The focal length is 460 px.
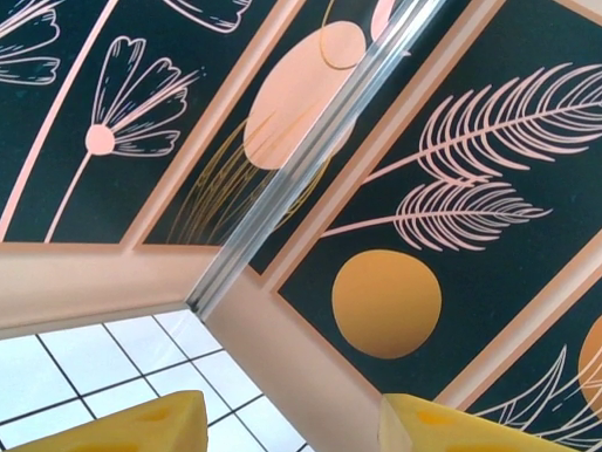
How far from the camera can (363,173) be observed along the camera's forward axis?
0.778 metres

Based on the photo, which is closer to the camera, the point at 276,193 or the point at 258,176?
the point at 258,176

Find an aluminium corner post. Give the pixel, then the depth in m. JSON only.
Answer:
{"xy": [312, 150], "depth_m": 0.788}

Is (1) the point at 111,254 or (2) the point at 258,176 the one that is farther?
(2) the point at 258,176

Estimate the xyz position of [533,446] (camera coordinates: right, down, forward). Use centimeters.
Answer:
(3.5, 3.3, 6.8)

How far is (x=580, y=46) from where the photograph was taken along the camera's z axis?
2.173 feet

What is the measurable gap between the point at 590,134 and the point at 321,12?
40.4 centimetres

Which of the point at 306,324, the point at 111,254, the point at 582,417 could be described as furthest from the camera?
the point at 306,324

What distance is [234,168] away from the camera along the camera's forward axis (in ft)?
2.252

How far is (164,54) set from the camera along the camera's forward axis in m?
0.456

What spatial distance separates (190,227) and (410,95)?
406 millimetres

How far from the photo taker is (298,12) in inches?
22.15

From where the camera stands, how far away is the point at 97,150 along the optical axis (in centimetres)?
47.1

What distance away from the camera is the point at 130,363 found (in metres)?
0.593

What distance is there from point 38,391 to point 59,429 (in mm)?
49

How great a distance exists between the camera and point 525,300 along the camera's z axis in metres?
0.674

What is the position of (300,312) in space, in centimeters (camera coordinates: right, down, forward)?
(-0.1, 15.2, 81.1)

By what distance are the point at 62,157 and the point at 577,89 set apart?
0.665 m
